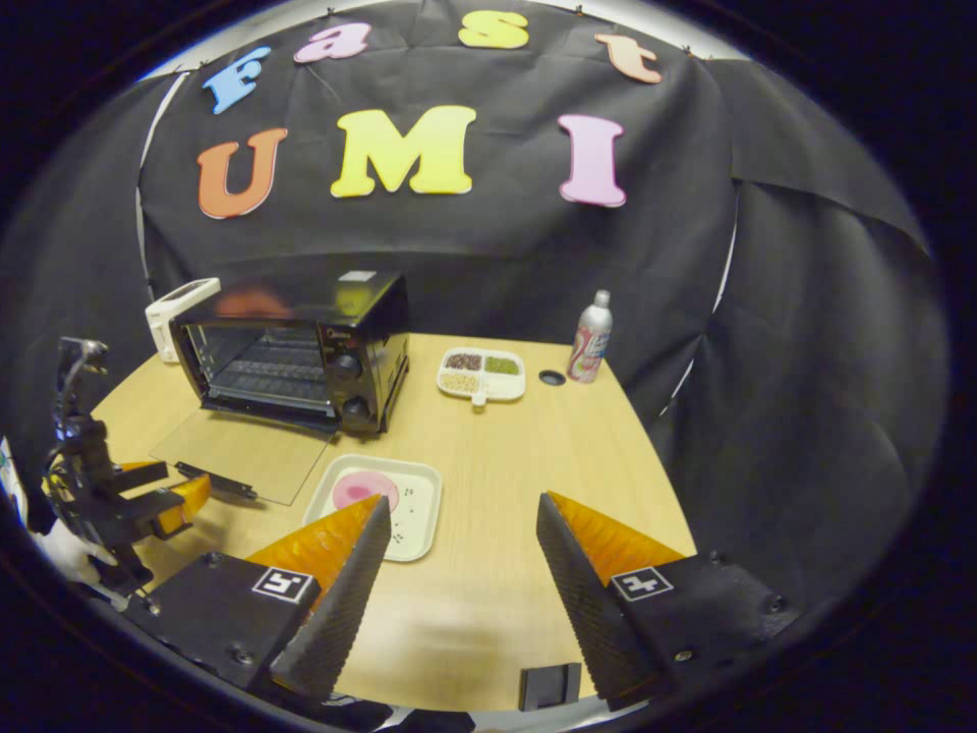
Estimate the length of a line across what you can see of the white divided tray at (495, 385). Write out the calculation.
Real size ~ 16.1 cm
Edges: (436, 372), (525, 382)
Size in pixels = sqrt((525 - 436)**2 + (382 - 372)**2) = 90 px
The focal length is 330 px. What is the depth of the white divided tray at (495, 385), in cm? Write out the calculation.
Distance = focal length * real size / size in pixels = 330 * 16.1 / 90 = 59.0 cm
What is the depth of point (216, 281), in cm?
62.5
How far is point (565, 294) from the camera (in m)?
0.740
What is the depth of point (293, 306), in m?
0.386
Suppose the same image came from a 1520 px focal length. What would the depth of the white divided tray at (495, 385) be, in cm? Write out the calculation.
Distance = focal length * real size / size in pixels = 1520 * 16.1 / 90 = 271.9 cm
